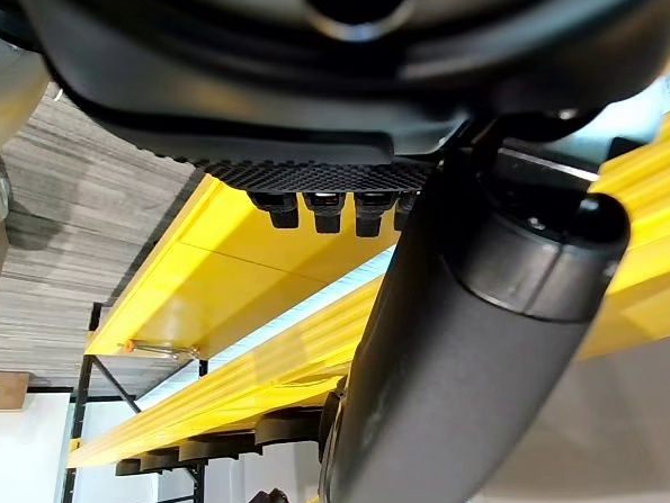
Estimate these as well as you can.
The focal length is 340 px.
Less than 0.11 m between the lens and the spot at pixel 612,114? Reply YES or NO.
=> YES
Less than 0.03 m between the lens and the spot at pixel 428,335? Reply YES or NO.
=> NO
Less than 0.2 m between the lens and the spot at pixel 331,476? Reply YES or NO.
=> YES
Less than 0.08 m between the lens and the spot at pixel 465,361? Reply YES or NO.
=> YES
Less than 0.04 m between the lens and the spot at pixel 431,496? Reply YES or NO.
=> NO
